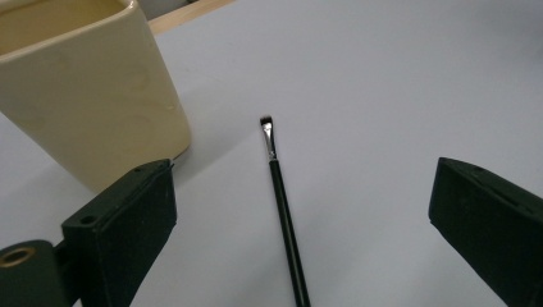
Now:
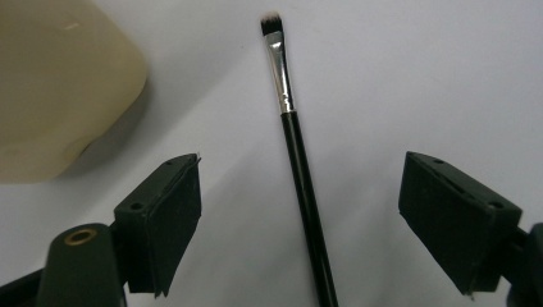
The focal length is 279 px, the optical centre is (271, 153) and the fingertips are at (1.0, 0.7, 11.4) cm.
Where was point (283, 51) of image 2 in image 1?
[272, 131]
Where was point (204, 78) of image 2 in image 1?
[224, 146]
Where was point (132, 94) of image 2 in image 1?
[177, 149]
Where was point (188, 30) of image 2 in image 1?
[218, 123]
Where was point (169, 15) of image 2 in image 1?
[208, 116]
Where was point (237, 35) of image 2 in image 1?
[246, 125]
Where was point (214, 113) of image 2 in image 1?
[227, 164]
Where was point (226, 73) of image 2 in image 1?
[237, 144]
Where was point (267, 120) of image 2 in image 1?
[260, 169]
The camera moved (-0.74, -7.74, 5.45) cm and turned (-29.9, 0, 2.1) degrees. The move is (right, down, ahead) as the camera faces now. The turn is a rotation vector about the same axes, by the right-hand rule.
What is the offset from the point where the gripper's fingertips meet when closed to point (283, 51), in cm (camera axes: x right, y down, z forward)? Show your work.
In image 1: (272, 131)
Lens distortion: small
With the camera's turn undone = (272, 131) rotated by (29.9, 0, -2.1) degrees = (268, -38)
Parallax in y = -38 - 51 = -89 px
Pixels from centre = -38 - 153 = -191 px
Depth = (focal length × move down - pixels from centre × move ahead) / parallax = (279 × (-7.74) - (-191) × 5.45) / (-89) = (-2159.46 - (-1040.95)) / (-89) = -1118.51 / (-89) = 12.6 cm
Right of the camera = (x - centre x) × depth / focal length = (283 - 271) × 12.6 / 279 = 0.5 cm
Down from the camera = (y - centre y) × depth / focal length = (51 - 153) × 12.6 / 279 = -4.6 cm
Offset = (right, down, depth) - fingertips = (0.5, -4.6, 12.6) - (1.0, 0.7, 11.4) = (-0.5, -5.3, 1.2) cm
Would the fingertips close on that exact spot? no
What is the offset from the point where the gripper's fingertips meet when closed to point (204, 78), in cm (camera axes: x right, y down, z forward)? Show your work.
In image 1: (224, 146)
Lens distortion: small
With the camera's turn undone = (224, 146) rotated by (29.9, 0, -2.1) degrees = (213, -15)
Parallax in y = -15 - 78 = -93 px
Pixels from centre = -15 - 153 = -168 px
Depth = (focal length × move down - pixels from centre × move ahead) / parallax = (279 × (-7.74) - (-168) × 5.45) / (-93) = (-2159.46 - (-915.6)) / (-93) = -1243.86 / (-93) = 13.4 cm
Right of the camera = (x - centre x) × depth / focal length = (204 - 271) × 13.4 / 279 = -3.2 cm
Down from the camera = (y - centre y) × depth / focal length = (78 - 153) × 13.4 / 279 = -3.6 cm
Offset = (right, down, depth) - fingertips = (-3.2, -3.6, 13.4) - (1.0, 0.7, 11.4) = (-4.2, -4.3, 2.0) cm
Would the fingertips close on that exact spot? no
